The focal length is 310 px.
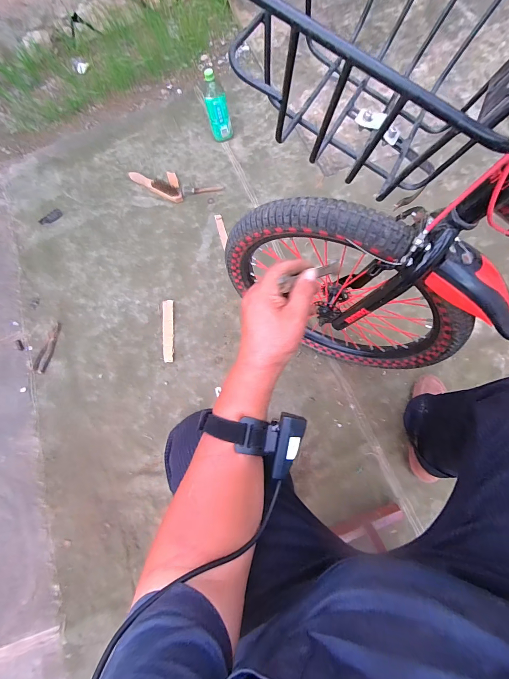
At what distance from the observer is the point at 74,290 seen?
3.325 feet

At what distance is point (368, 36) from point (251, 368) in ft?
5.231

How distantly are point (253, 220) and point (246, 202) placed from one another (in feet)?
1.913

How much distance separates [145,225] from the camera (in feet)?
3.424

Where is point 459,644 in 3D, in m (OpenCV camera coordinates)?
(0.146, 0.217, 0.217)

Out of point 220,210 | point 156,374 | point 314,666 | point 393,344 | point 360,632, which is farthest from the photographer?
point 220,210

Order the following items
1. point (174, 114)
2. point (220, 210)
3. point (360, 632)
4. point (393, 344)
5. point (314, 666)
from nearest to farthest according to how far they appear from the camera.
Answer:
point (314, 666) < point (360, 632) < point (393, 344) < point (220, 210) < point (174, 114)

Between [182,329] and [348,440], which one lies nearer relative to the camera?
[348,440]

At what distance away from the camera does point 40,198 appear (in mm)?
1113

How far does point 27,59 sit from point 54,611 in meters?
1.950

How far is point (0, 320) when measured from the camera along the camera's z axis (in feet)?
3.127

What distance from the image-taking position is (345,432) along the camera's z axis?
0.820 meters

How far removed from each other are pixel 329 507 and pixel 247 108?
138.3cm

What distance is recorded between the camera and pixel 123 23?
129.1cm

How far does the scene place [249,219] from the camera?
1.709ft

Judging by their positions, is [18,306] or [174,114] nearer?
[18,306]

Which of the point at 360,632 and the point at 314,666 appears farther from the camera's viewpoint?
the point at 360,632

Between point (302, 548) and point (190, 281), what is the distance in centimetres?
80.9

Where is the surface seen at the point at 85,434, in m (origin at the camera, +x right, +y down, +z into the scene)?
(-0.507, 0.285, 0.916)

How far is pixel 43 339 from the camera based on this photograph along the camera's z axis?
38.74 inches

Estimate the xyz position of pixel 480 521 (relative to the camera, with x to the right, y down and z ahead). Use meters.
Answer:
(0.263, 0.212, 0.355)

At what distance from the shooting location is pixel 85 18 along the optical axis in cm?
126.2

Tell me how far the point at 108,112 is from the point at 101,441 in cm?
125.3
